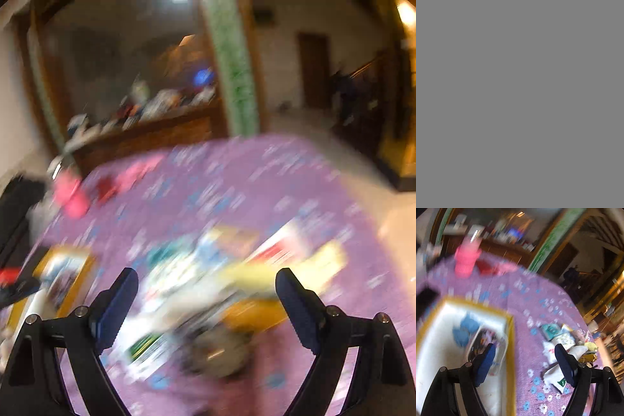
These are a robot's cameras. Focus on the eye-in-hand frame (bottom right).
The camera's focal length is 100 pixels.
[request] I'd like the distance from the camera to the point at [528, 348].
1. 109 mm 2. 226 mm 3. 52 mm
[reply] 2
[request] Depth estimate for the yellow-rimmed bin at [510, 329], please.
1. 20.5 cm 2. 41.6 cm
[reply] 1
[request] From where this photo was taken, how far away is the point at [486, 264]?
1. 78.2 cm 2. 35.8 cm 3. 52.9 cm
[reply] 2
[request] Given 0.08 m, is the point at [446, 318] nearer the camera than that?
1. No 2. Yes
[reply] 1
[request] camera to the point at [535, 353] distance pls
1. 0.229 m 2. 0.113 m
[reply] 1
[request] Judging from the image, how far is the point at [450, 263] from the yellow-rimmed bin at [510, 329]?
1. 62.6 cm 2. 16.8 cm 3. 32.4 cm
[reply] 3
